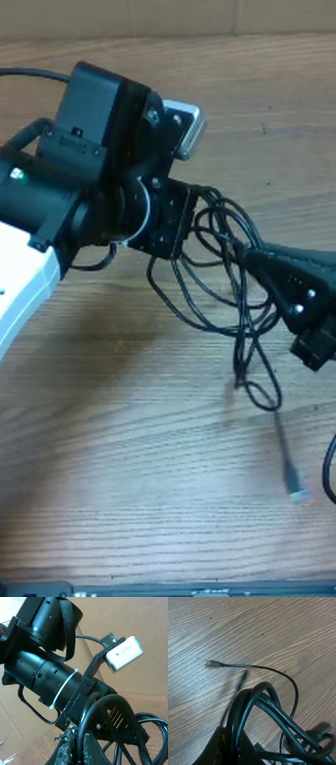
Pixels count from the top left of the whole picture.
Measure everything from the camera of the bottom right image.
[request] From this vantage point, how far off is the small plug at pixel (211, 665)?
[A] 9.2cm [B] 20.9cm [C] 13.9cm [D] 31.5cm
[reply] [D]
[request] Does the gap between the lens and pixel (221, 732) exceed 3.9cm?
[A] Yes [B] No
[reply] [A]
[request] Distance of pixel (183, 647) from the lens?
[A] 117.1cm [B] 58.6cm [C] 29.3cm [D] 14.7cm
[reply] [C]
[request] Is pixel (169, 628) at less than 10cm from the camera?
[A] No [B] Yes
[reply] [A]
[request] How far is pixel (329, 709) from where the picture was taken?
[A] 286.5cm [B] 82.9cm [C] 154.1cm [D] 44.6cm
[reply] [D]
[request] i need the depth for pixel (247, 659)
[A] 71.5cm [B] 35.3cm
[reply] [B]
